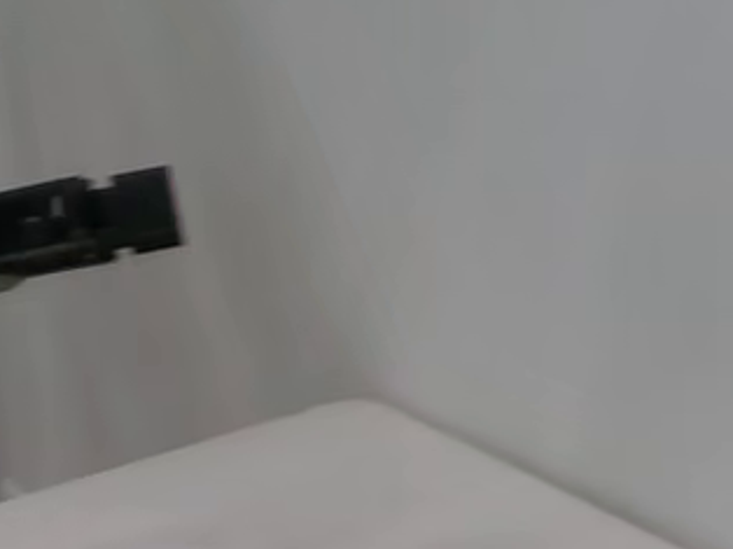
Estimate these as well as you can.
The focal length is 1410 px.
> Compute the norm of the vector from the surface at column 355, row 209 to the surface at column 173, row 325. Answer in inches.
11.2 inches
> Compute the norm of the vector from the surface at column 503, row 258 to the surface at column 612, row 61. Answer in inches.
5.0 inches
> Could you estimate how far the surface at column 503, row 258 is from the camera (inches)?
27.2 inches
